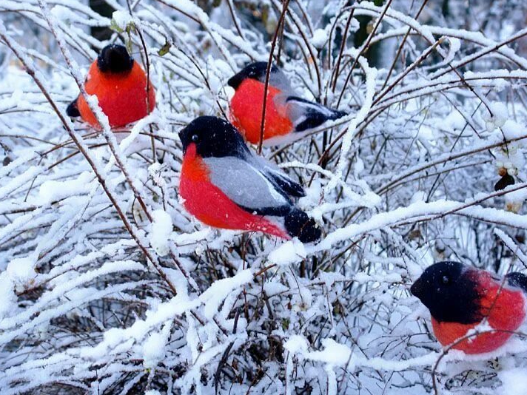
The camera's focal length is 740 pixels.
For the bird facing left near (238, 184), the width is 68 millimetres.
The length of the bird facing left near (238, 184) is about 140 millimetres.
